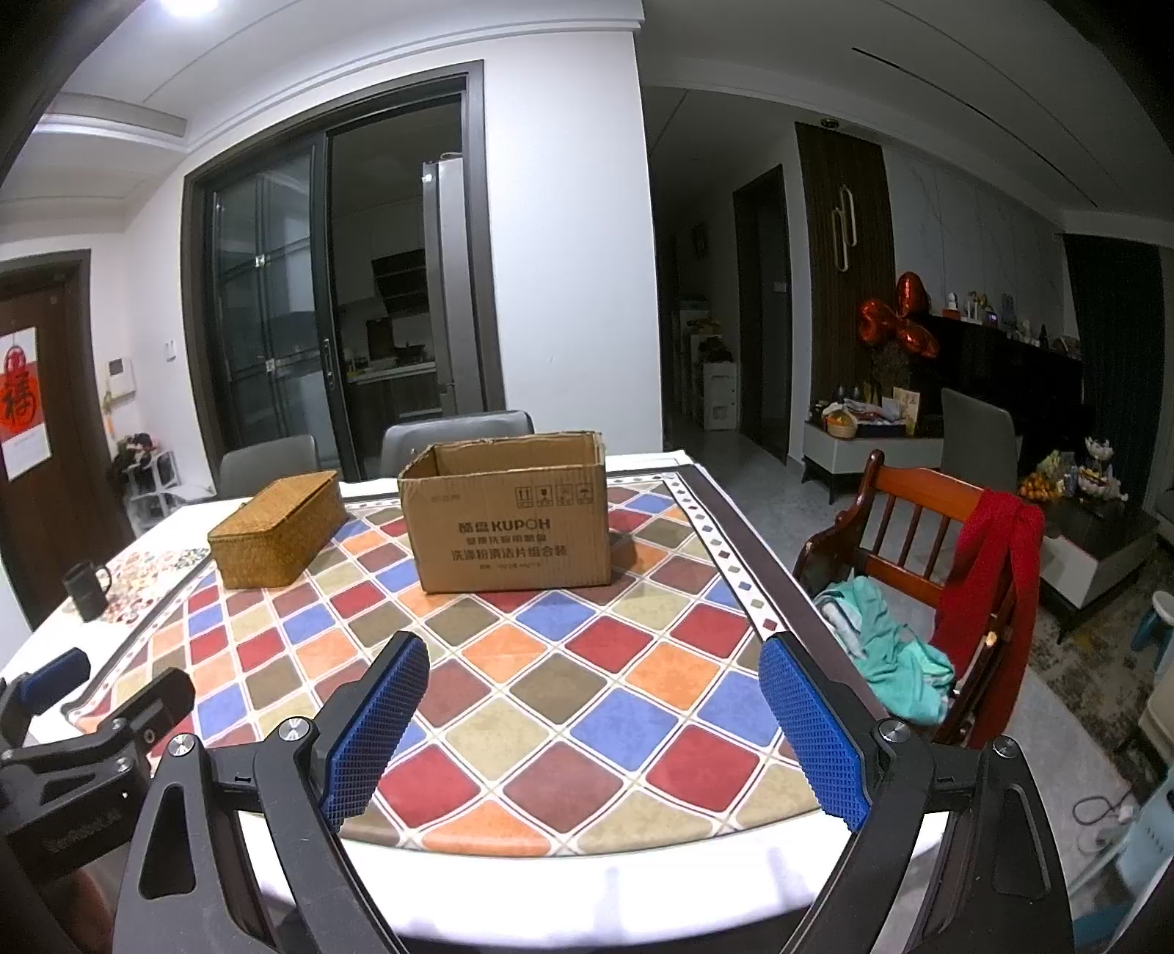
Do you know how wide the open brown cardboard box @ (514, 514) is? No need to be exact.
About 23 centimeters
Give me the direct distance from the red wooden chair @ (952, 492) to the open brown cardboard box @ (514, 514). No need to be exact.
About 66 centimeters
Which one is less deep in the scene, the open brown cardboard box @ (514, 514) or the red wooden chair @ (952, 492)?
The open brown cardboard box
